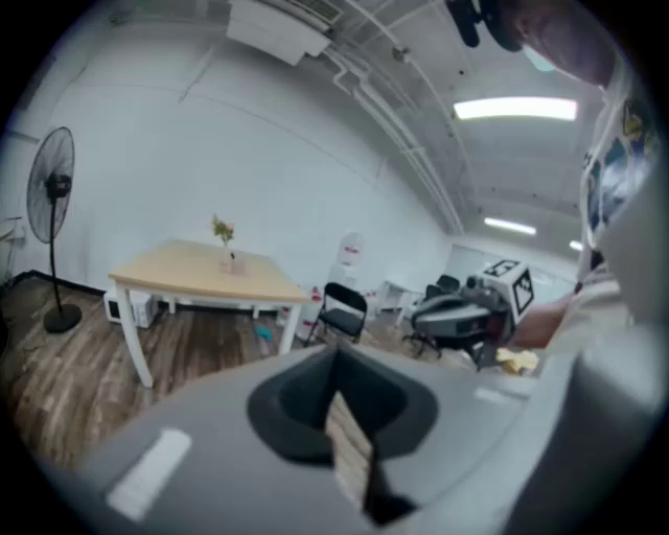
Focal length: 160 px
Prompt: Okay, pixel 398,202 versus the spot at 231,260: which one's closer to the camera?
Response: The spot at 231,260.

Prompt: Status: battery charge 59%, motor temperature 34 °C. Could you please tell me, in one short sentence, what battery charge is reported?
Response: The battery charge is reported as 59%.

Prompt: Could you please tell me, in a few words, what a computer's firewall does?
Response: Filters network traffic

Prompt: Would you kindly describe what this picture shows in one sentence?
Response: A fisheye view of a white-walled room with a wood-look floor, showing a light wooden table with flowers on it, a standing fan, black chairs and part of a person at the right holding a device with square black-and-white markers.

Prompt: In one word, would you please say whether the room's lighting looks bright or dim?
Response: Bright

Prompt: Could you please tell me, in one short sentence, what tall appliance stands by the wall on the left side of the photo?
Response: It is a black pedestal fan.

